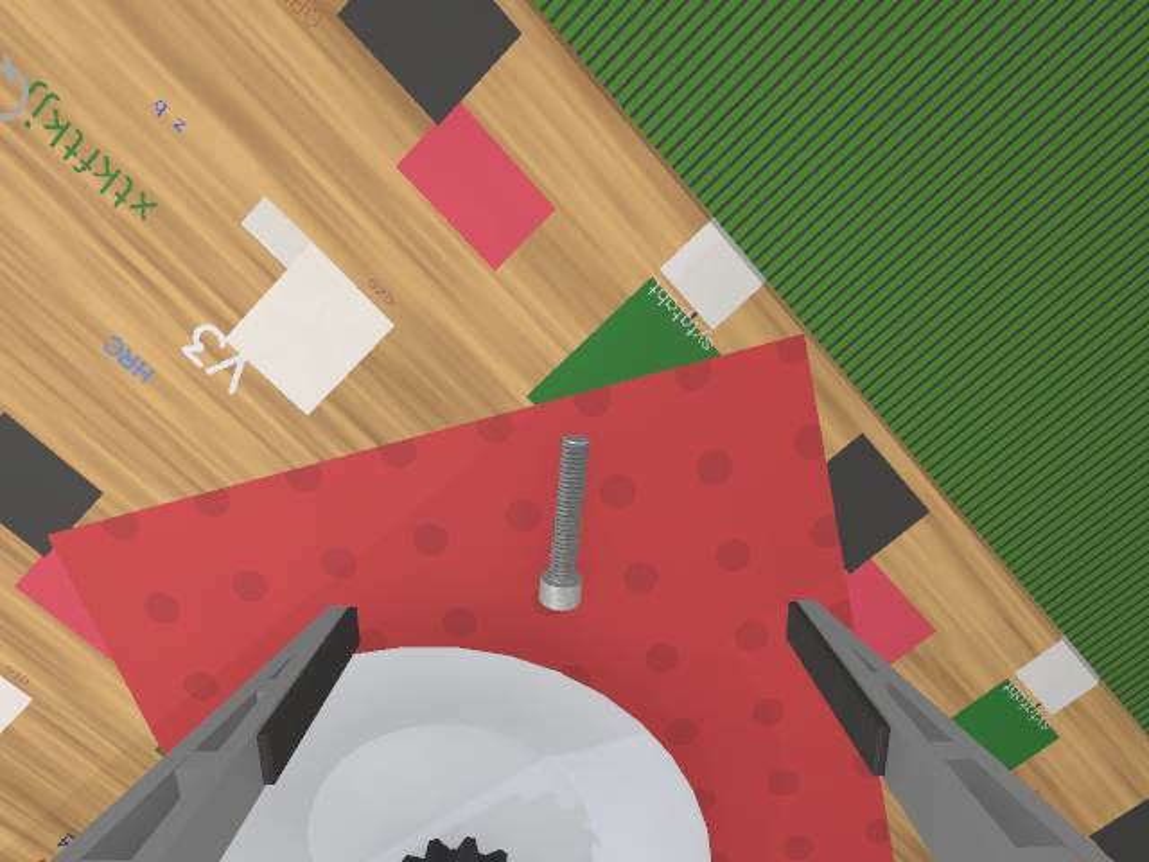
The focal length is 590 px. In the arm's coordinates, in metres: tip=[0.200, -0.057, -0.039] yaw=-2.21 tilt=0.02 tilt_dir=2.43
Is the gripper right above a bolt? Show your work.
Bolt: at (566, 532)
Where the gripper would land: (572, 552)
Error right in the picture ≈ -0.002 m
Error up in the picture ≈ 0.007 m
Picture right, in the arm's axes = (cos(yaw), sin(yaw)) = (cos(-2.21), sin(-2.21)) = (-0.597, -0.803)
Picture up, in the arm's axes = (-sin(yaw), cos(yaw)) = (0.803, -0.597)
Move = error right × picture right + error up × picture up = -0.002 × (-0.597, -0.803) + 0.007 × (0.803, -0.597) = (0.007, -0.003) m
Goal = tip + move = (0.200, -0.057) + (0.007, -0.003) = (0.207, -0.060) m
Length of the move = √(0.007² + (-0.003)²) = 0.008 m
Lined up (within 0.02 m)? 0.008 < 0.02, so yes
